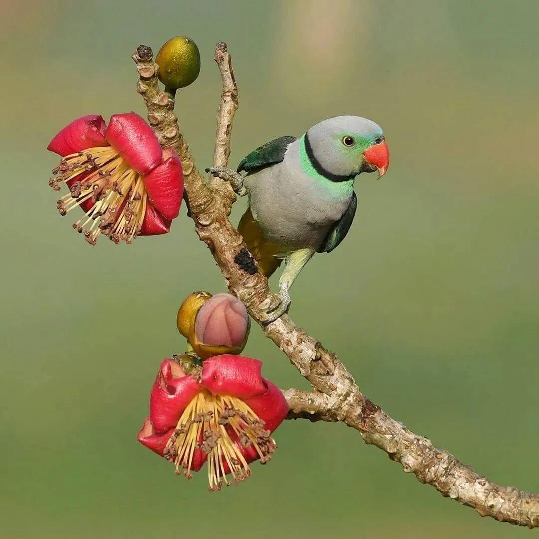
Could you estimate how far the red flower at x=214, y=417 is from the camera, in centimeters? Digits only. 61.6
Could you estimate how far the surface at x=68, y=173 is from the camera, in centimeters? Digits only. 64.5
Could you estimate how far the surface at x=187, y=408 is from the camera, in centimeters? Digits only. 61.2
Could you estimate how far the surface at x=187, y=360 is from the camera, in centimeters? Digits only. 63.0
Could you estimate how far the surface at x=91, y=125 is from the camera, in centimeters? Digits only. 62.7
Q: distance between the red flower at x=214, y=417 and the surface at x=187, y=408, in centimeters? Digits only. 1.7
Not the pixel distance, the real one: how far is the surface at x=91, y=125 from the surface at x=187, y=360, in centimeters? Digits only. 15.2
